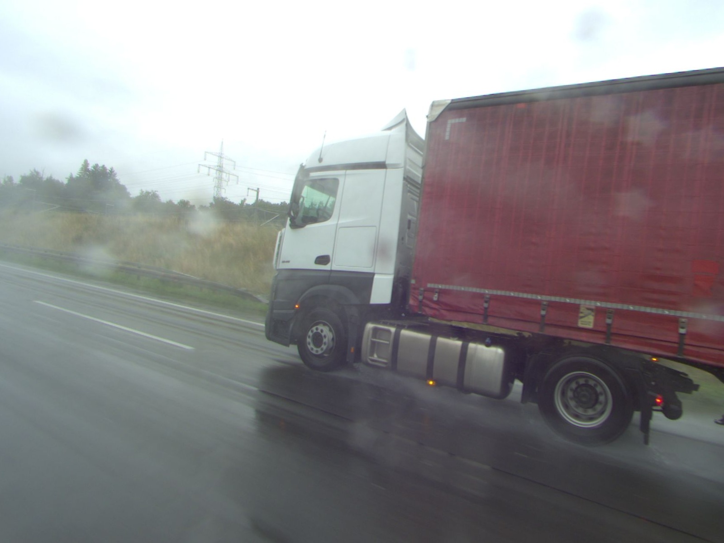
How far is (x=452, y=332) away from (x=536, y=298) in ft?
3.59

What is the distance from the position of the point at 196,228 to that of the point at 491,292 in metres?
31.4

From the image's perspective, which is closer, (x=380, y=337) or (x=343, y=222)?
(x=380, y=337)

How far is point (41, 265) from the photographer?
26.7 meters

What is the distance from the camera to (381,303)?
20.8ft

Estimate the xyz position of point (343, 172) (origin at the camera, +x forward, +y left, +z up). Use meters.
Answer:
(6.93, 0.27, 1.46)

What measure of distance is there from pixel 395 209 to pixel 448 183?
33.7 inches

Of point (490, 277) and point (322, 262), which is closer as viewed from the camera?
point (490, 277)

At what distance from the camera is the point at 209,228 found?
104ft

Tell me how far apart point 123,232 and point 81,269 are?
12.7m

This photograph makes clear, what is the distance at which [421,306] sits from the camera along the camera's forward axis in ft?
19.8

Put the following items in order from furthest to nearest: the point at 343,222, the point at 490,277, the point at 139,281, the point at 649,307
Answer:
the point at 139,281 > the point at 343,222 > the point at 490,277 > the point at 649,307

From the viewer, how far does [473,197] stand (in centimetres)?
573

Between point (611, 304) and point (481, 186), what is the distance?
208cm

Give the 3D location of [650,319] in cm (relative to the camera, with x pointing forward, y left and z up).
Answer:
(452, -305, -49)

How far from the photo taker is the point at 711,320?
13.7 ft

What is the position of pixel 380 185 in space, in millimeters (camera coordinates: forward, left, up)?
(6541, -281, 1204)

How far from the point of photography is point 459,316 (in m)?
5.57

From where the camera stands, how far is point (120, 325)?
8.96 m

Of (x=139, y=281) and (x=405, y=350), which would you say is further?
(x=139, y=281)

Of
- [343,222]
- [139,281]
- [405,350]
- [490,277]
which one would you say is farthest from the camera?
[139,281]

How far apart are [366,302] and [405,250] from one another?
3.14 feet

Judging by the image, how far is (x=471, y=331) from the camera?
5.68 meters
